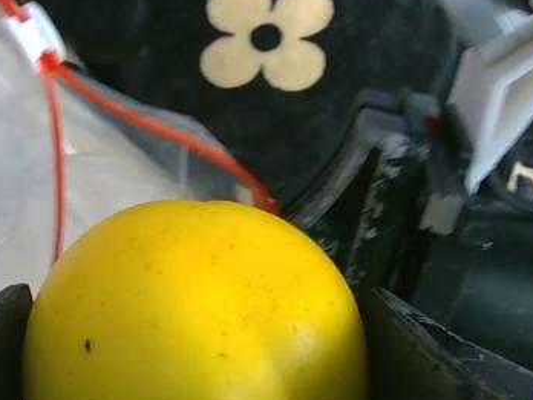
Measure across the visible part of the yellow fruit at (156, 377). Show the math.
Real size ≈ 6.9 cm
Endpoints: (23, 377), (365, 377)
Size in pixels = 365 - 23 = 342 px
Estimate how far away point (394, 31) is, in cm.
48.2
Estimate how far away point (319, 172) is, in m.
0.181
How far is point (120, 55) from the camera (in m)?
0.499
